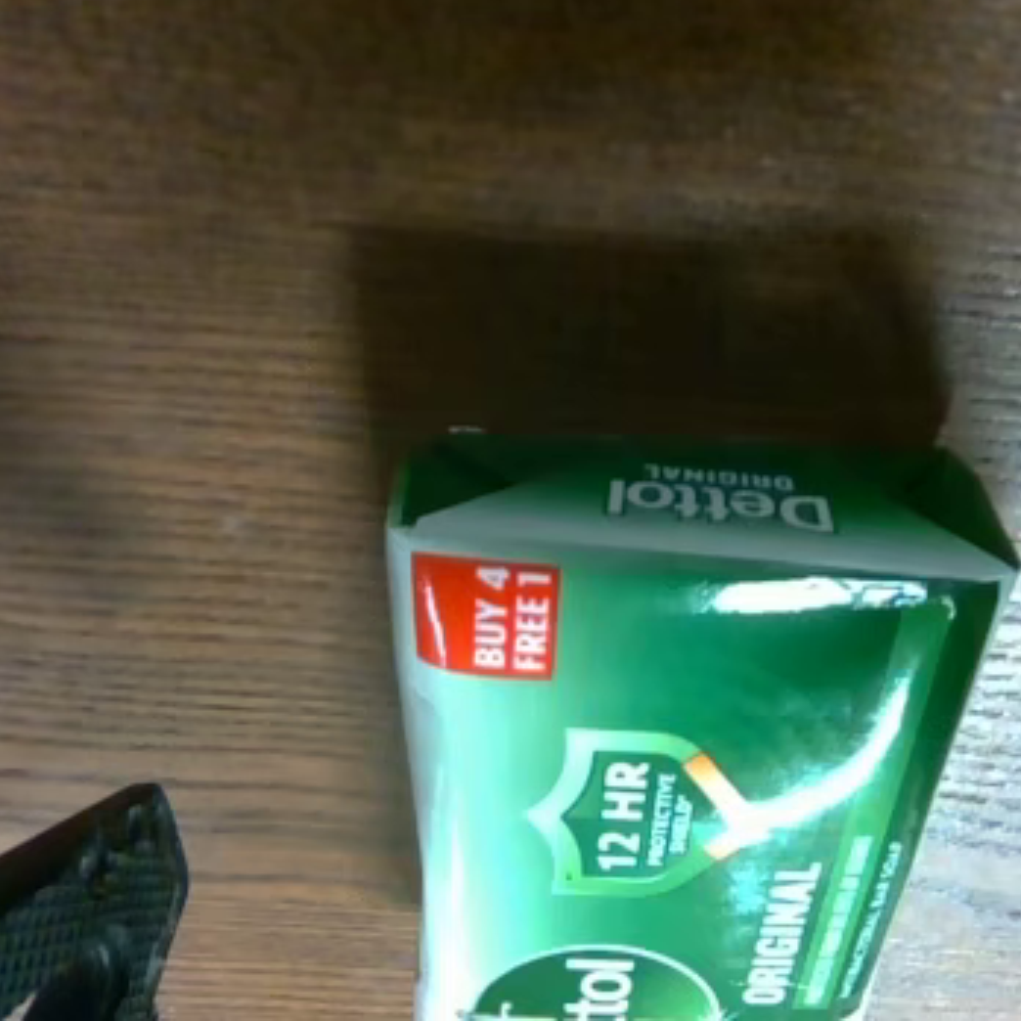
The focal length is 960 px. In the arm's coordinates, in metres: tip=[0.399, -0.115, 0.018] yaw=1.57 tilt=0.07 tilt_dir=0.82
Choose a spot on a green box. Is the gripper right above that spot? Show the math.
Green box: at (693, 614)
Spot straight below the gripper: (634, 839)
Offset right in the image ≈ 0.005 m
Offset up in the image ≈ 0.027 m
Image right, in the arm's axes = (cos(yaw), sin(yaw)) = (cos(1.57), sin(1.57)) = (0.001, 1.000)
Image up, in the arm's axes = (-sin(yaw), cos(yaw)) = (-1.000, 0.001)
Move = offset right × image right + offset up × image up = 0.005 × (0.001, 1.000) + 0.027 × (-1.000, 0.001) = (-0.027, 0.005) m
Target = tip + move = (0.399, -0.115) + (-0.027, 0.005) = (0.372, -0.110) m
Length of the move = √((-0.027)² + 0.005²) = 0.027 m
Lined up (within 0.02 m)? 0.027 ≥ 0.02, so no
